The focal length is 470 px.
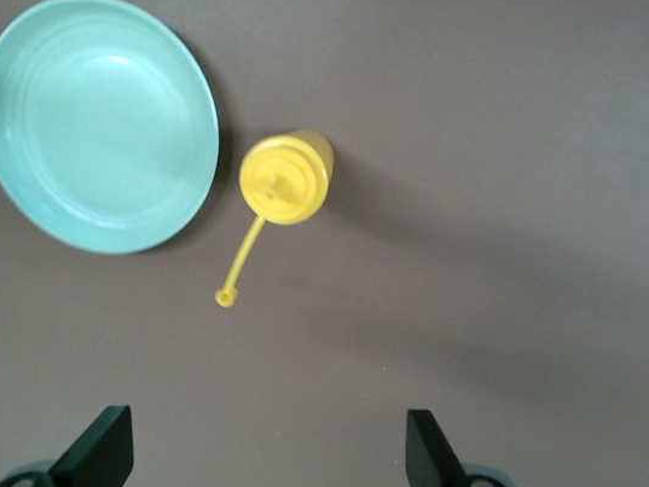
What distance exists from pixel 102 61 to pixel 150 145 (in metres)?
0.075

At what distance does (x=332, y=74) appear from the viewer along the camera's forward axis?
36.5cm

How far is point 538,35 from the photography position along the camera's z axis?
1.146ft

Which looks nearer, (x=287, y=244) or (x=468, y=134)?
(x=468, y=134)

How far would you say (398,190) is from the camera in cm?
38.5

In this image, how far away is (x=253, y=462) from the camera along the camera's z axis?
47.2cm

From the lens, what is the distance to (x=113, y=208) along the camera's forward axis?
1.305ft

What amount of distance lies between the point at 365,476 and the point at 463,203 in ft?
0.945

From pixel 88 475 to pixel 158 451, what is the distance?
40.9 centimetres

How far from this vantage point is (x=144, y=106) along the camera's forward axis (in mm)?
373

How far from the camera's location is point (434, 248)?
0.396 m

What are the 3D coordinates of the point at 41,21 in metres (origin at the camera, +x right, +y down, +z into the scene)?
(-0.216, -0.170, 0.347)

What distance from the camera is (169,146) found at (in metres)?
0.379

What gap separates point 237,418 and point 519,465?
0.906ft

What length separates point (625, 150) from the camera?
1.205 ft

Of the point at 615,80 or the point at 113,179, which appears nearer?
the point at 615,80

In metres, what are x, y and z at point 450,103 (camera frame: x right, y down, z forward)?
(0.097, -0.108, 0.366)

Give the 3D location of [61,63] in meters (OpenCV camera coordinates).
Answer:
(-0.212, -0.145, 0.366)

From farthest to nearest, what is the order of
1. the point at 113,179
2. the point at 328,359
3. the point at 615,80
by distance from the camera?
1. the point at 328,359
2. the point at 113,179
3. the point at 615,80

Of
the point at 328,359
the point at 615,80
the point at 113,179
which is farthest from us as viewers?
the point at 328,359

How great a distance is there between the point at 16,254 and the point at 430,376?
1.322ft

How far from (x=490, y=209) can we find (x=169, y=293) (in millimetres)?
289
